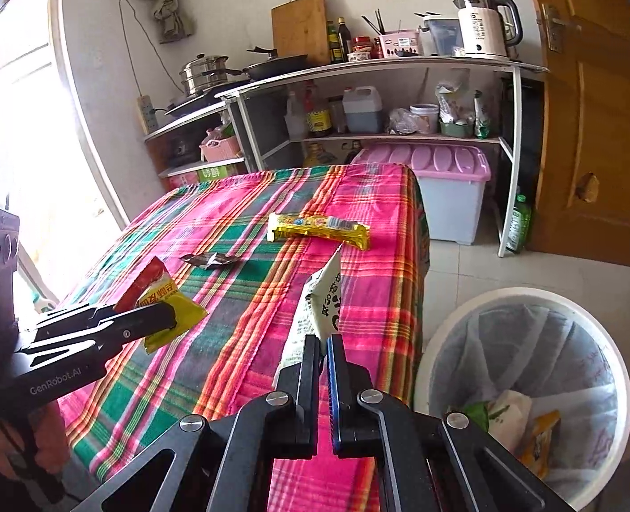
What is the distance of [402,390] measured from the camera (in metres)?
0.16

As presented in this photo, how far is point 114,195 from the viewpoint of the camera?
3.925ft

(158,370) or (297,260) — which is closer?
(158,370)

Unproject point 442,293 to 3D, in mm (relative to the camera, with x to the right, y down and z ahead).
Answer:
(429, 122, 851)

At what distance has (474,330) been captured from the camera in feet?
0.80

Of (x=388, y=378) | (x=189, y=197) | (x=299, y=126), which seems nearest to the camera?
(x=388, y=378)

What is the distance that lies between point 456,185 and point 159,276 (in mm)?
940

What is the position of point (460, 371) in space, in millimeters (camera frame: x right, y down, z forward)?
(178, 138, 282)

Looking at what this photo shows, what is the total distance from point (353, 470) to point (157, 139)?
170.1 cm

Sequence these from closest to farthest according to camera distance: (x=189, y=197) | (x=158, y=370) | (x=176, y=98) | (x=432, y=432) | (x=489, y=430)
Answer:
(x=432, y=432) → (x=158, y=370) → (x=489, y=430) → (x=189, y=197) → (x=176, y=98)

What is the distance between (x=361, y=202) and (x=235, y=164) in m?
0.98

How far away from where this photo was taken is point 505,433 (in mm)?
215

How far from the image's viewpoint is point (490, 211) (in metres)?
1.11

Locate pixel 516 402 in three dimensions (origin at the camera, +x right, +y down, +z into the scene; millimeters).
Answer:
(250, 175, 236)

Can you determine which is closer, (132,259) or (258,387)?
(258,387)

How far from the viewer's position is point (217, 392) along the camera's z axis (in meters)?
0.18

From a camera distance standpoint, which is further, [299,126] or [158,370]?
[299,126]

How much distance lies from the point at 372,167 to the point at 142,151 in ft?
4.64

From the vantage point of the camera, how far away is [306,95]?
1.10m

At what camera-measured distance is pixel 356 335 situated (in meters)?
0.20

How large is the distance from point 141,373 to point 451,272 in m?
0.97

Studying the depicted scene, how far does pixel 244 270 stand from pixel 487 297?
0.26 metres

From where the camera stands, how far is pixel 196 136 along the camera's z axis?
1289 mm
